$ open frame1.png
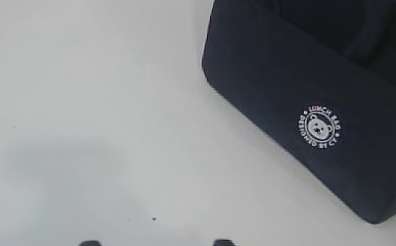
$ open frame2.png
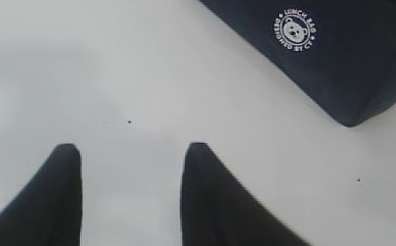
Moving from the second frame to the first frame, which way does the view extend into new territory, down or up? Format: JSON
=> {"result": "up"}
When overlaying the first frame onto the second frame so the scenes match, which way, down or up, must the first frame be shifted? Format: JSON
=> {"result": "up"}
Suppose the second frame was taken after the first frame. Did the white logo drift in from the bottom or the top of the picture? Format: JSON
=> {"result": "the bottom"}
